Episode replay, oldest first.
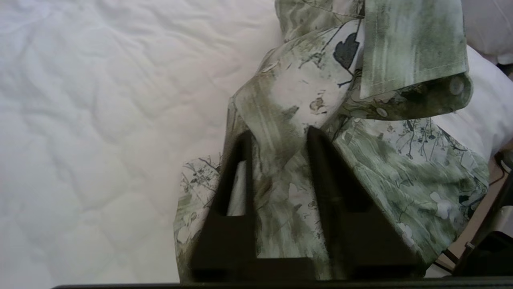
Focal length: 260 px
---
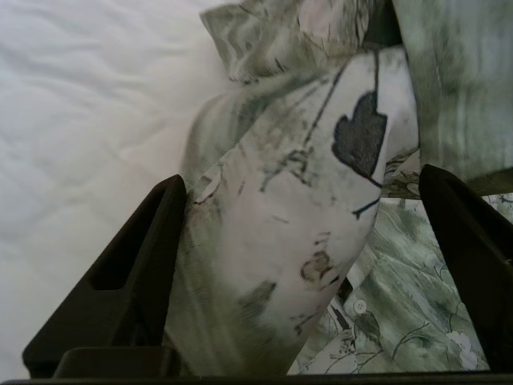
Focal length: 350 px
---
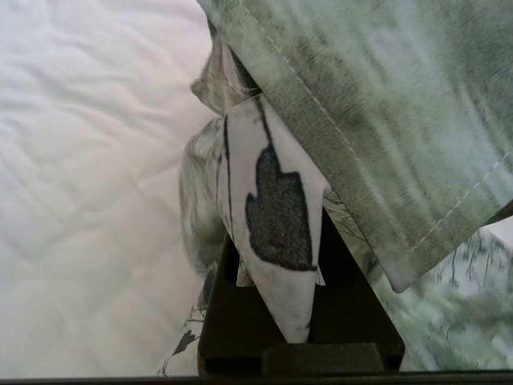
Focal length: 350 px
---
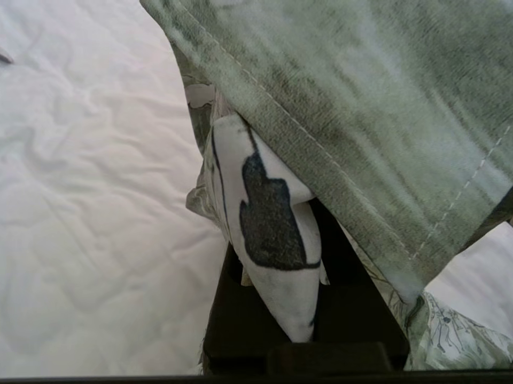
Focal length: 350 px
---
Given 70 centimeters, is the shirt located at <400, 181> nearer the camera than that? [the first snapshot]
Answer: yes
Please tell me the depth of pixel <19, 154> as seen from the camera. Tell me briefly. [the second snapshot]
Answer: That's 31.5 centimeters.
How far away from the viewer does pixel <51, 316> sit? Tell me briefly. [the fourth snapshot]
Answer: That's 35.5 centimeters.
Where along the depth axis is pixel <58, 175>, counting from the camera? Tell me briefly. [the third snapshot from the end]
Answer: 31.6 centimeters from the camera.
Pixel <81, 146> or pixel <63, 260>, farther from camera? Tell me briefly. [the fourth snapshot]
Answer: Pixel <81, 146> sits farther back.
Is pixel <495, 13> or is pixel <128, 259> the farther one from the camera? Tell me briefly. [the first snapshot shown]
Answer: Pixel <495, 13> is further.
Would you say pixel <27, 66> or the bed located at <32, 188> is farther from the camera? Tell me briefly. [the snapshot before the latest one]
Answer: Pixel <27, 66> is further away.
